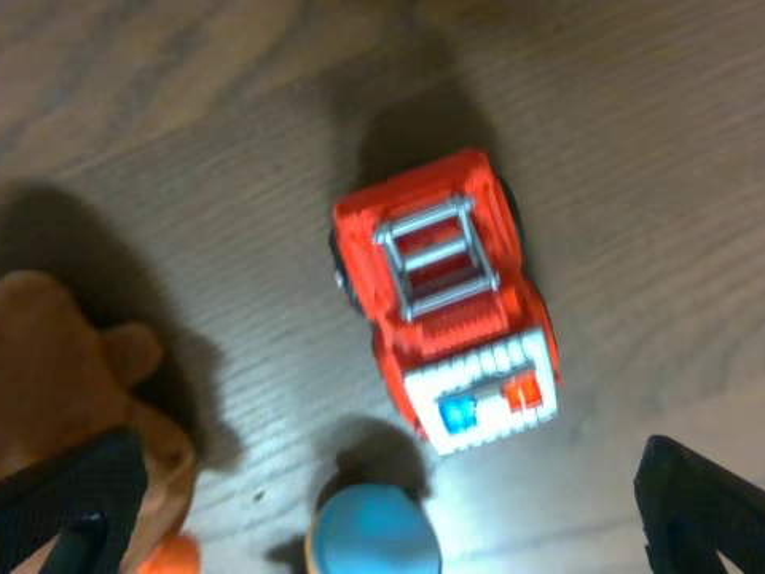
### Using screen coordinates where y increases downward, is the dy needed to move a cursor from the red fire truck located at (447, 295) to the brown plush located at (7, 397) negative or positive?
[a] positive
[b] negative
a

### Viewed in portrait after a clockwise quarter-turn, does the brown plush located at (7, 397) lie toward the top or bottom?
[a] top
[b] bottom
a

### Is the brown plush located at (7, 397)'s pixel column index in the image lower than the blue-capped duck located at (375, 534)'s?
[a] no
[b] yes
b

